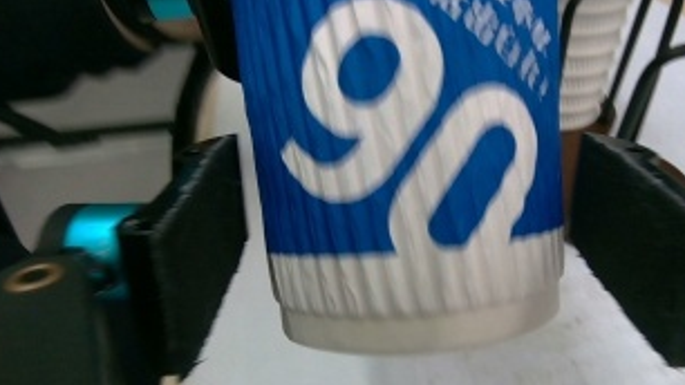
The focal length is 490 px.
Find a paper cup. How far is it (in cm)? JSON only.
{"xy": [404, 137], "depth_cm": 7.7}
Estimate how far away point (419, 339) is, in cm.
7.7
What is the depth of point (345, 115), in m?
0.08
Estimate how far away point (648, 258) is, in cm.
8.3
